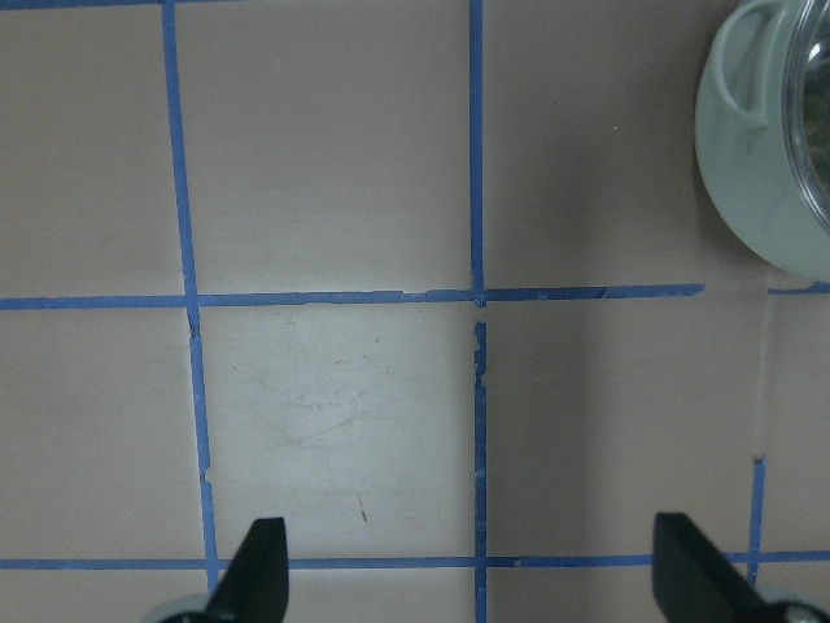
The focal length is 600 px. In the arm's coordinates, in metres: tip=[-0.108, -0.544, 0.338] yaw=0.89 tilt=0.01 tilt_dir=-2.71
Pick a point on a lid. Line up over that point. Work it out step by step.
Lid: at (808, 64)
Going straight down, the gripper lands at: (440, 338)
Gap right in the image: about 0.215 m
Gap up in the image: about 0.175 m
Image right, in the arm's axes = (cos(yaw), sin(yaw)) = (cos(0.89), sin(0.89)) = (0.629, 0.777)
Image up, in the arm's axes = (-sin(yaw), cos(yaw)) = (-0.777, 0.629)
Move = gap right * image right + gap up * image up = 0.215 * (0.629, 0.777) + 0.175 * (-0.777, 0.629) = (-0.001, 0.277) m
New position = tip + move = (-0.108, -0.544) + (-0.001, 0.277) = (-0.109, -0.267) m
Distance to move = sqrt((-0.001)^2 + 0.277^2) = 0.277 m
Lined up before moving (within 0.02 m)? 0.277 >= 0.02, so no
